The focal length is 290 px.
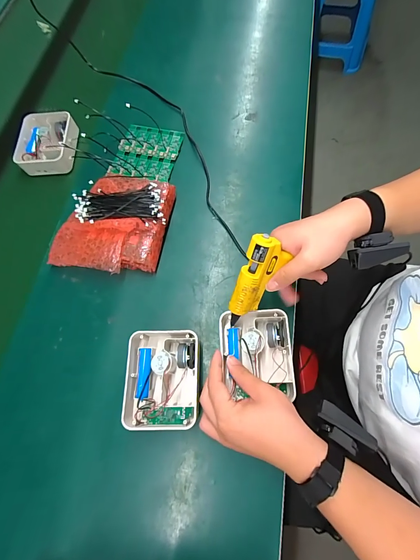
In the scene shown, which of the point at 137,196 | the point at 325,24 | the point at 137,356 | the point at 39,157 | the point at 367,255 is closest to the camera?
the point at 367,255

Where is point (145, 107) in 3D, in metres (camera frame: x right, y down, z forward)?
(-0.137, -0.375, 0.619)

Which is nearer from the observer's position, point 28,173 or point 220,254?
point 220,254

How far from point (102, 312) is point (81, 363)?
0.082 metres

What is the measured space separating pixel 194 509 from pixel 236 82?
788 mm

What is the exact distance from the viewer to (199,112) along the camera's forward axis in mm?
596

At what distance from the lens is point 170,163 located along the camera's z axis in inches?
22.17

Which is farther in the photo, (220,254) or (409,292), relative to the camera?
(220,254)

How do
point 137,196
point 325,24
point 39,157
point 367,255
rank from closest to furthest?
point 367,255
point 137,196
point 39,157
point 325,24

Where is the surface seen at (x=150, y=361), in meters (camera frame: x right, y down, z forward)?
(-0.085, 0.117, 0.426)

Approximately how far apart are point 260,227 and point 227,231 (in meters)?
0.058

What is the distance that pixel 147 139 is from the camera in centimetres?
59.2

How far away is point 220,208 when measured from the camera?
529mm

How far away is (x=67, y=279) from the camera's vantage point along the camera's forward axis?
20.01 inches

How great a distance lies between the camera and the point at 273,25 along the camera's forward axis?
0.688 m

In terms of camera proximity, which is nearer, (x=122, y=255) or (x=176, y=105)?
(x=122, y=255)

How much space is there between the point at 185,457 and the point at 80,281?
0.323 m

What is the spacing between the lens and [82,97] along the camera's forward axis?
2.035 feet

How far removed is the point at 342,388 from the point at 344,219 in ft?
1.008

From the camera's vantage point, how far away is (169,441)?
416mm

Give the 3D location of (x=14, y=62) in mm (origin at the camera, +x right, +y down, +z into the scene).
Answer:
(-515, -581, 775)

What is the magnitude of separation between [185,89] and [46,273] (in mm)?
475

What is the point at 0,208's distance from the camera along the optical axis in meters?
0.574
